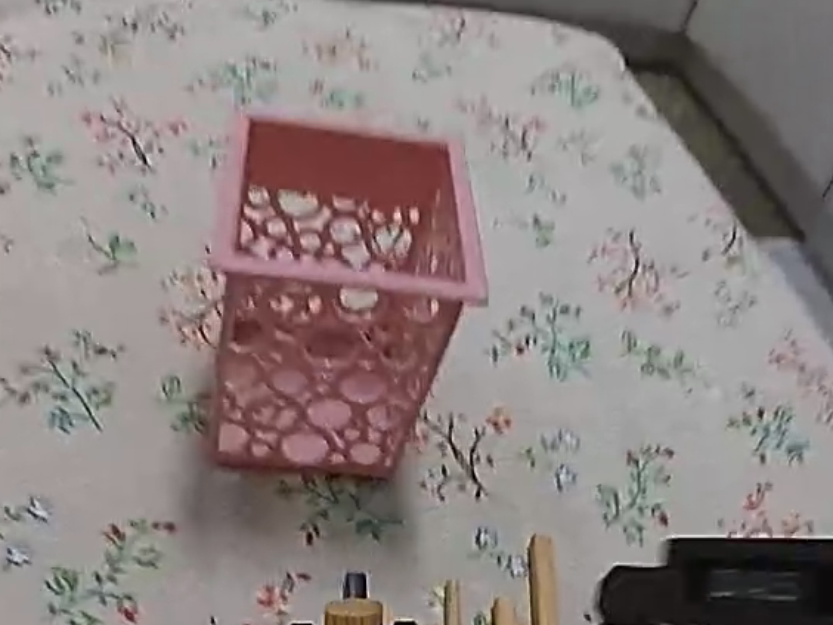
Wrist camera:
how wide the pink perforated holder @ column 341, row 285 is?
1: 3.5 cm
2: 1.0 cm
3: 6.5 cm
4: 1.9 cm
3
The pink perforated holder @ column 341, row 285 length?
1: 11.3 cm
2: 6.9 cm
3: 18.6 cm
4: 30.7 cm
1
